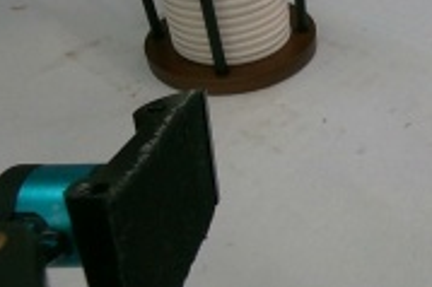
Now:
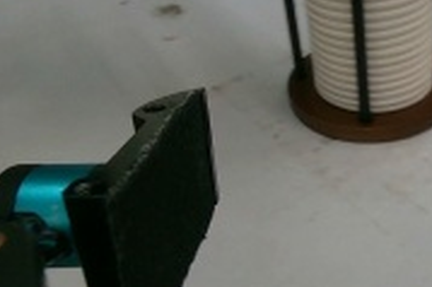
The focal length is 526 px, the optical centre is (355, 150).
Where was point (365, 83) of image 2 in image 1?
[217, 35]
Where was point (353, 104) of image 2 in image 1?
[208, 58]
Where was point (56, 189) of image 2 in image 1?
on the gripper
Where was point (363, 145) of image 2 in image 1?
[221, 98]
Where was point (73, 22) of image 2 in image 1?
out of view
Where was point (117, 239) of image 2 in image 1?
on the gripper
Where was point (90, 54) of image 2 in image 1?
out of view
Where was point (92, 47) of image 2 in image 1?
out of view
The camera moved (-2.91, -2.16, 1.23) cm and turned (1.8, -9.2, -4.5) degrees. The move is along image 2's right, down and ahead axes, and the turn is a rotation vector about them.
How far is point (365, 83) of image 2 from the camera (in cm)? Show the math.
In image 1: (217, 35)
Lens distortion: small
With the camera's turn undone = (217, 35) rotated by (-1.8, 9.2, 4.5) degrees = (313, 48)
Parallax in x = 313 - 365 = -52 px
Pixels from centre = 313 - 355 = -42 px
Depth = (focal length * move right - pixels from centre * move ahead) / parallax = (526 * (-2.91) - (-42) * 1.23) / (-52) = (-1530.66 - (-51.66)) / (-52) = -1479 / (-52) = 28.4 cm
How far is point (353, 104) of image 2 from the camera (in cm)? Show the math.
In image 1: (208, 58)
Lens distortion: small
With the camera's turn undone = (208, 58) rotated by (-1.8, 9.2, 4.5) degrees = (303, 70)
Parallax in x = 303 - 353 = -50 px
Pixels from centre = 303 - 355 = -52 px
Depth = (focal length * move right - pixels from centre * move ahead) / parallax = (526 * (-2.91) - (-52) * 1.23) / (-50) = (-1530.66 - (-63.96)) / (-50) = -1466.7 / (-50) = 29.3 cm
